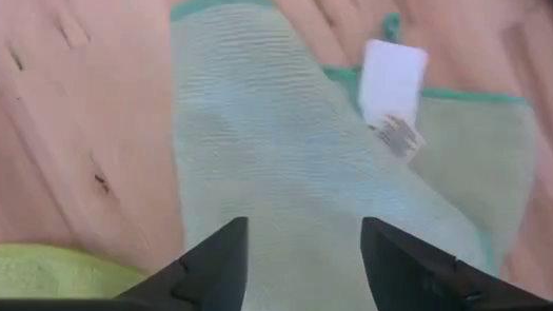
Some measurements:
Tell me how much more distant the white tag at (393, 82) is than the surface at (373, 290).
1: 5.7 inches 2: 8.4 inches 3: 12.2 inches 4: 3.9 inches
=> 4
Tell me how much more distant the surface at (526, 14) is than the surface at (314, 286).
1: 0.7 inches 2: 1.4 inches 3: 0.3 inches
=> 2
Along the viewing direction, how far away is the surface at (474, 178)?
1: 8.2 inches 2: 17.2 inches 3: 11.9 inches
=> 1
Roughly how far is the surface at (388, 139) from the white tag at (393, 82) in the actual scene?
1: 0.6 inches 2: 1.3 inches
=> 2
In this picture, how far from the camera is the surface at (200, 2)?
1: 7.4 inches 2: 15.9 inches 3: 3.4 inches
=> 1
I'd like to know the distance between the surface at (200, 2) and the surface at (373, 290).
1: 4.7 inches 2: 2.4 inches 3: 6.5 inches 4: 3.3 inches
=> 3
